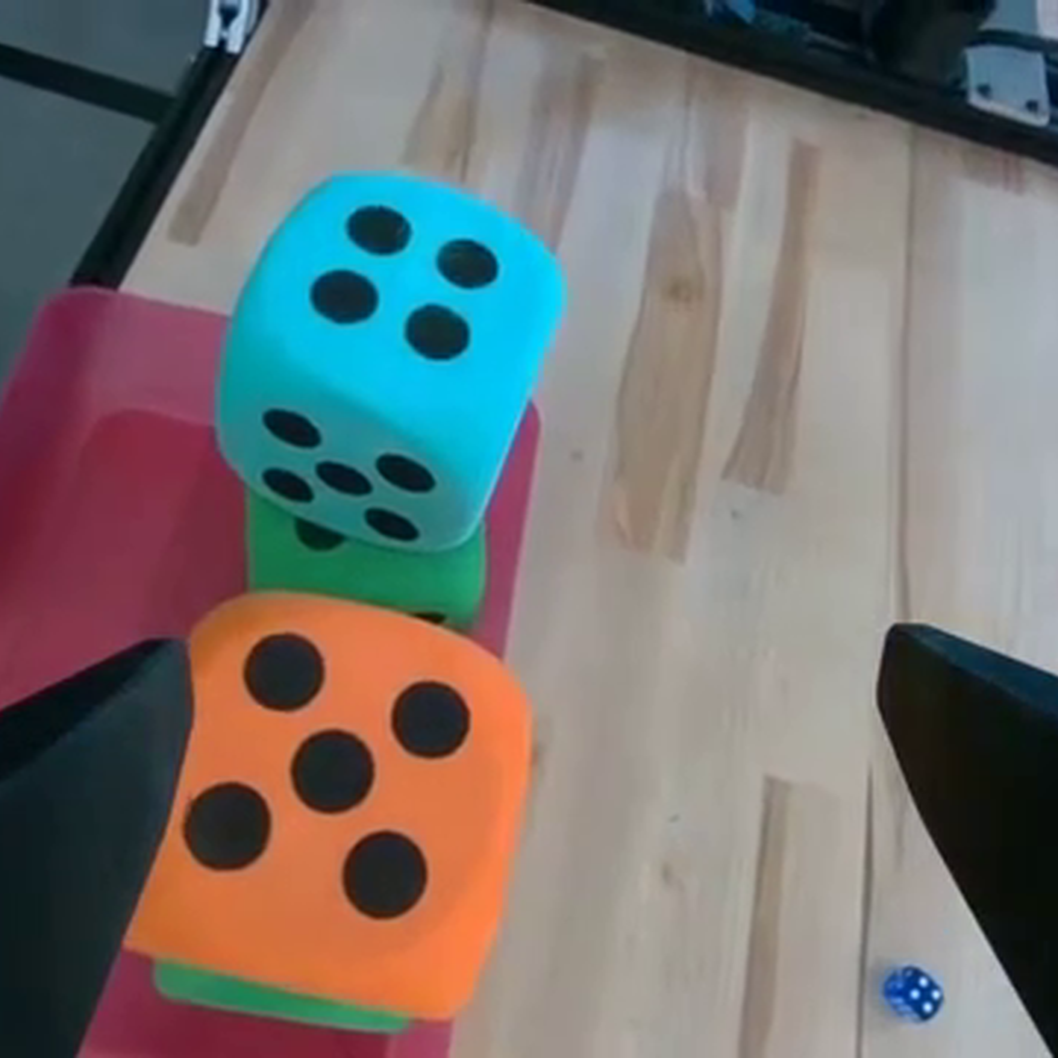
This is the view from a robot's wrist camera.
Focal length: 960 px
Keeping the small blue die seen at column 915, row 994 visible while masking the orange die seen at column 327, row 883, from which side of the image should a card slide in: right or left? left
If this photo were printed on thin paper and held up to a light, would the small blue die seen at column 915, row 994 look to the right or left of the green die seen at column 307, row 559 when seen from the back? left
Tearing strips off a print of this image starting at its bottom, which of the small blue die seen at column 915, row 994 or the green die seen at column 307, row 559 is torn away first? the small blue die
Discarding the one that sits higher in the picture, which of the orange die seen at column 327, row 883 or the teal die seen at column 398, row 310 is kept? the orange die
